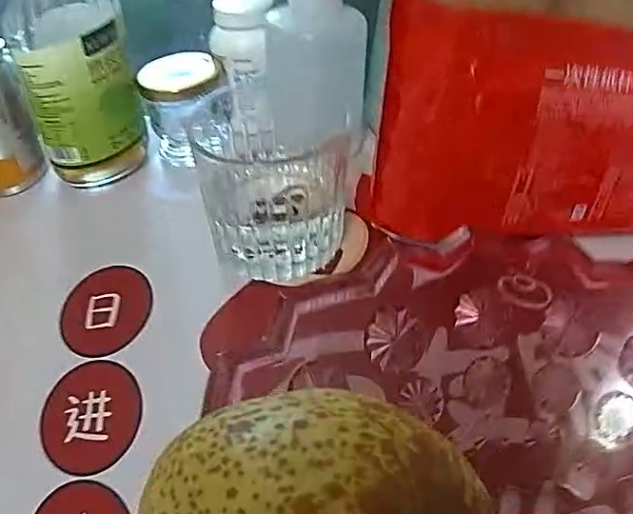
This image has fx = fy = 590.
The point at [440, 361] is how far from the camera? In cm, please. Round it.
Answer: 25 centimeters
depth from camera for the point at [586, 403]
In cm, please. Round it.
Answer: 24 centimeters
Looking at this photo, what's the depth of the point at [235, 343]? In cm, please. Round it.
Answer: 29 centimeters
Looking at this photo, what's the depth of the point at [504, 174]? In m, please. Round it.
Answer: 0.29 meters
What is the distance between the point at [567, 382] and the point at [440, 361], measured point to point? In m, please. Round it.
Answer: 0.06 meters
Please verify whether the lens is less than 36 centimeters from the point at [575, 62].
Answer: yes
